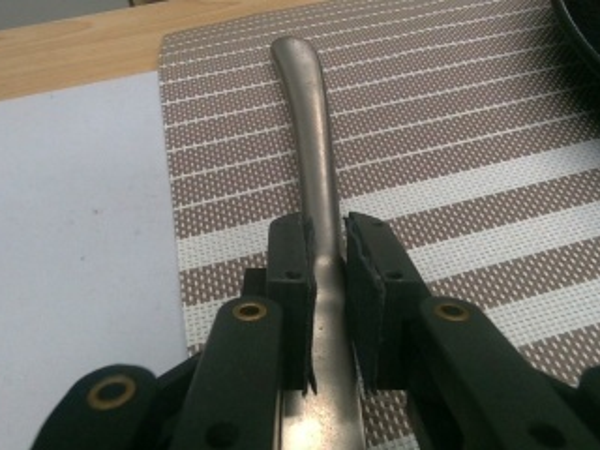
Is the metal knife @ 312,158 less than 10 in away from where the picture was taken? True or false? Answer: True
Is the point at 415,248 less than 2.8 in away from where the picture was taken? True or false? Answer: False
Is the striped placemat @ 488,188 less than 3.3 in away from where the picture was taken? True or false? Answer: False
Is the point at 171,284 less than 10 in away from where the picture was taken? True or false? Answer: True
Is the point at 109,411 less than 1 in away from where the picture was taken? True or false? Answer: False
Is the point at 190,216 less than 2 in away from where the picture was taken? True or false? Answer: False
